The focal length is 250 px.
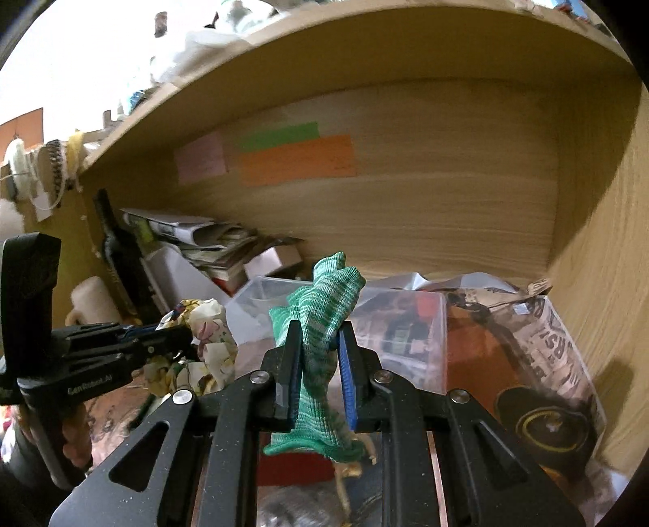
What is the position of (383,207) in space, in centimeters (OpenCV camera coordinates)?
(9.7, -9.1, 35.8)

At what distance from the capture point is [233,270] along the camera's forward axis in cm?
40.1

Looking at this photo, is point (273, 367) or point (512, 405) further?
point (512, 405)

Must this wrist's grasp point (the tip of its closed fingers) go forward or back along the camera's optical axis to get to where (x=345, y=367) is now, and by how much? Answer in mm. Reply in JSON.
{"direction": "back", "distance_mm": 43}

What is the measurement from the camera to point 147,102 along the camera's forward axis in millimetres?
159

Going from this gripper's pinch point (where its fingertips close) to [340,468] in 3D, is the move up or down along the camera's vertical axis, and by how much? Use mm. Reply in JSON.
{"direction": "down", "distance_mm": 128}

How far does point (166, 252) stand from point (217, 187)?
0.166 meters

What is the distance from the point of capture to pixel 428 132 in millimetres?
278

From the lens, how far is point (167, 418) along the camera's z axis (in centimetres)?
5.2

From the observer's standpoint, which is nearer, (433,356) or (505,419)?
(505,419)

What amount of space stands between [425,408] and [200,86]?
0.261m

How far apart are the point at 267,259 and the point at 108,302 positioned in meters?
0.329

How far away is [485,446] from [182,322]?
0.202 meters

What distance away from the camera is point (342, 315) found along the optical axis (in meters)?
0.111

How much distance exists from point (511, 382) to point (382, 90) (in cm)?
40.3

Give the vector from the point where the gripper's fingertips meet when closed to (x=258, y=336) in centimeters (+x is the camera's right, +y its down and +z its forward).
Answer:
(-8.9, 6.4, 22.3)

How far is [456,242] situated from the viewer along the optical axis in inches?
13.22

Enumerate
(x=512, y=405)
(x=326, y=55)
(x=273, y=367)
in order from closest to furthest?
(x=273, y=367)
(x=326, y=55)
(x=512, y=405)

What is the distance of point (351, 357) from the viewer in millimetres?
86

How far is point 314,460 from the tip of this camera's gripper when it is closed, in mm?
126

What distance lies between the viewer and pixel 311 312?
0.112 m

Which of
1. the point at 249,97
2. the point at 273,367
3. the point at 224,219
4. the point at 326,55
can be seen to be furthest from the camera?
the point at 224,219

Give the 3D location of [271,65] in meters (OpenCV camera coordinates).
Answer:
(-0.039, -0.169, 0.155)

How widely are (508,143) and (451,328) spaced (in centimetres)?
27.4

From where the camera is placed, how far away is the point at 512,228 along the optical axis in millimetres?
285

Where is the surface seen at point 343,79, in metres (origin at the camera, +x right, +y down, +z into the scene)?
(0.030, -0.223, 0.232)

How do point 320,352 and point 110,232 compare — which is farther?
point 110,232
